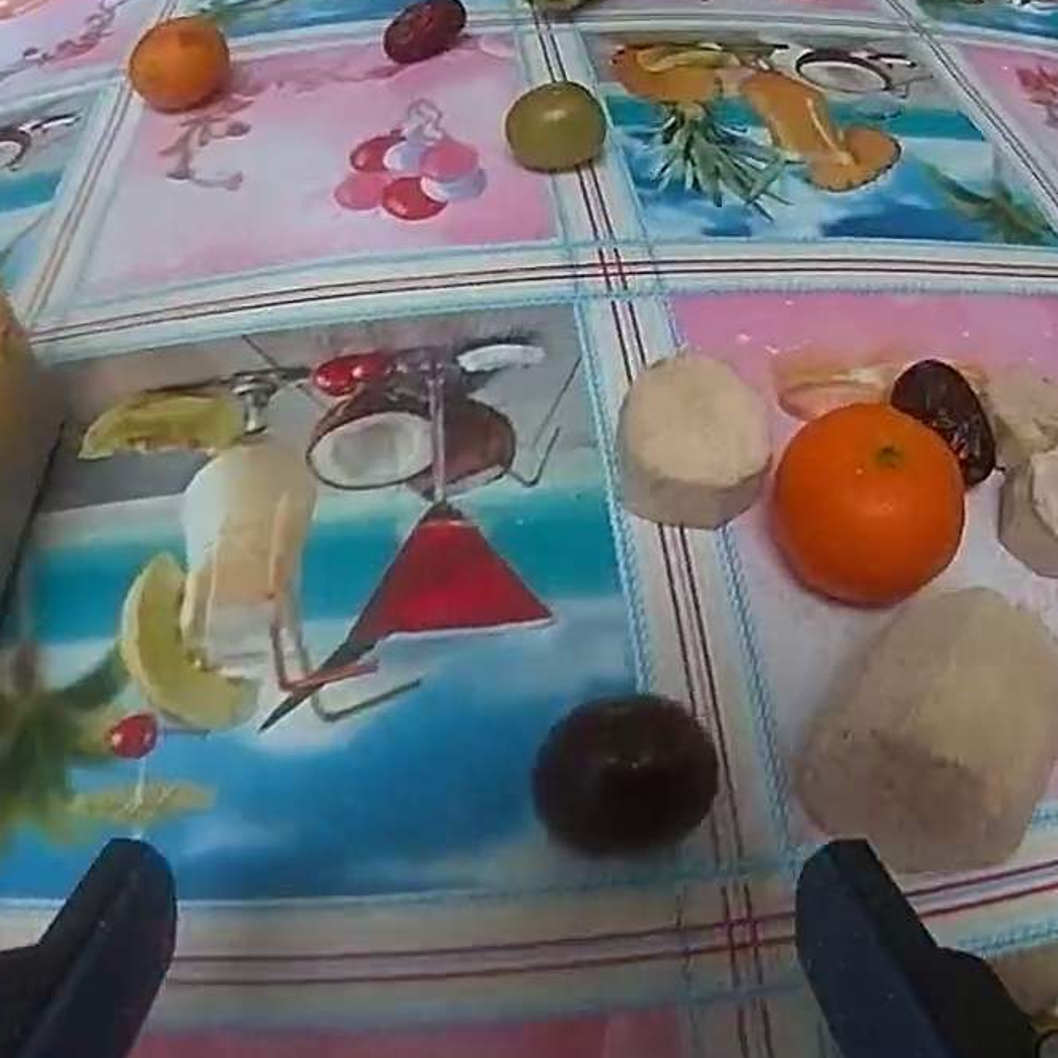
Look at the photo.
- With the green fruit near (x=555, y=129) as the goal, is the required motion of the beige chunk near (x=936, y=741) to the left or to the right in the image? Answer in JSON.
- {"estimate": "left"}
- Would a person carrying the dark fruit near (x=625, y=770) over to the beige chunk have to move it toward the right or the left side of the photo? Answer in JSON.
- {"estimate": "right"}
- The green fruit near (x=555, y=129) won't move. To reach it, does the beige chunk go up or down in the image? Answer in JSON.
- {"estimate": "up"}
